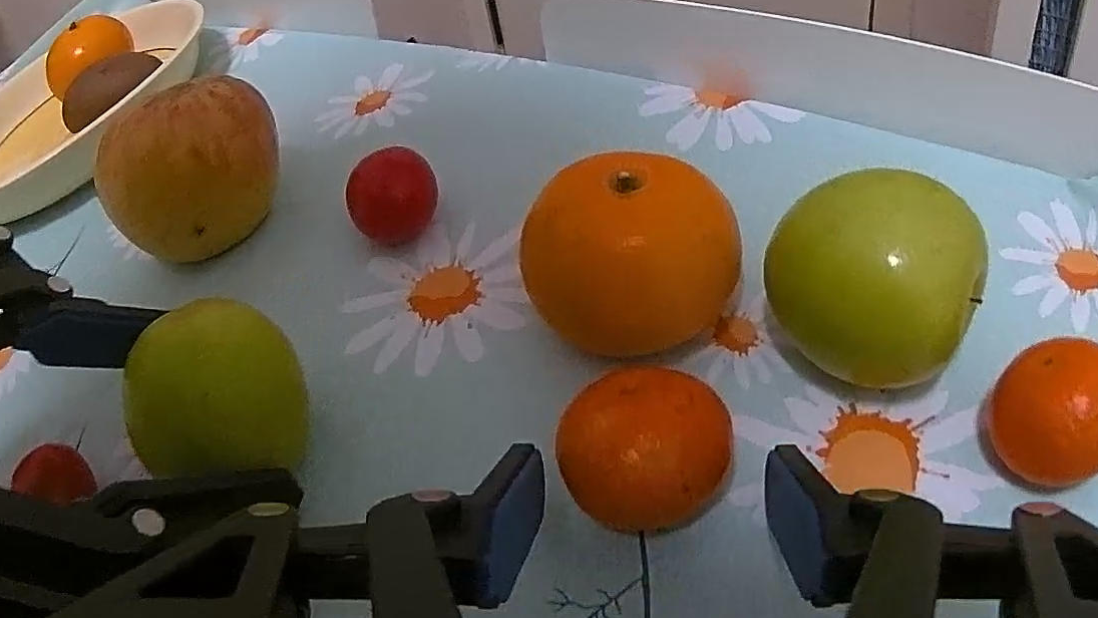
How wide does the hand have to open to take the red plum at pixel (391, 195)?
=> Around 33 millimetres
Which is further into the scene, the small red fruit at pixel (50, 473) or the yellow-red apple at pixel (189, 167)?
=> The yellow-red apple
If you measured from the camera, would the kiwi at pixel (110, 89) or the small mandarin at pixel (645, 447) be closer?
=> The small mandarin
